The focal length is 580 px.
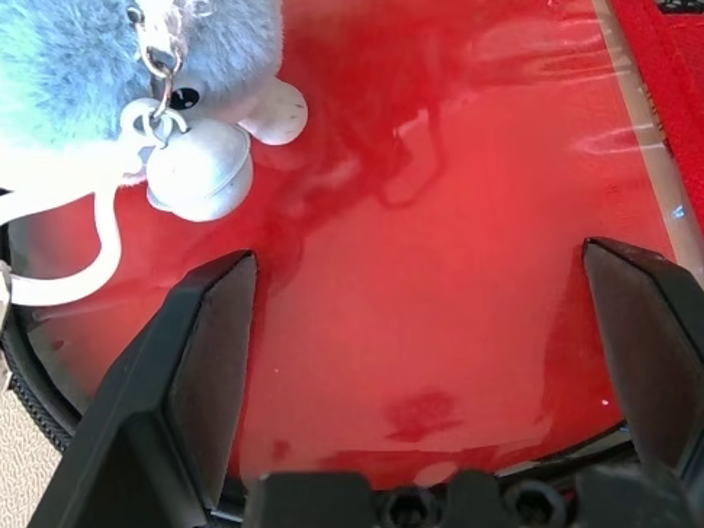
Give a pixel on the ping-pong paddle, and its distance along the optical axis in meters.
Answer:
[436, 199], 0.141 meters

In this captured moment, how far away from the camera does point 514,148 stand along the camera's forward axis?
14.3 centimetres

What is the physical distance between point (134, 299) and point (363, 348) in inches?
2.14

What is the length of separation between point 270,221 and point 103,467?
0.081 m

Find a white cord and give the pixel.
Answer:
(103, 240)

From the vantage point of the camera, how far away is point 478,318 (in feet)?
0.420

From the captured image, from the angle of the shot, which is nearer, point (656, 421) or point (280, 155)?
point (656, 421)

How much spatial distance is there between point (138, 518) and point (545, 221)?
0.104 meters

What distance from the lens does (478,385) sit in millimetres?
124

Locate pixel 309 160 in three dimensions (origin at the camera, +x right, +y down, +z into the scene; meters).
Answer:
(-0.010, -0.026, 0.145)

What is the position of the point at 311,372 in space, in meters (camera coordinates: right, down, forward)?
(-0.009, 0.024, 0.132)

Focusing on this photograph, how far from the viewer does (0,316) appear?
0.436 feet

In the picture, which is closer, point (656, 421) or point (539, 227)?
point (656, 421)

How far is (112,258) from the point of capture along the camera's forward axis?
13.6cm

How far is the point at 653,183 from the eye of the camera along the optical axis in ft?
0.453

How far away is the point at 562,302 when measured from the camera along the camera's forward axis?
127 mm

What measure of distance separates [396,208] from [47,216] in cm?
8.7

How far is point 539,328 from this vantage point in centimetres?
12.6
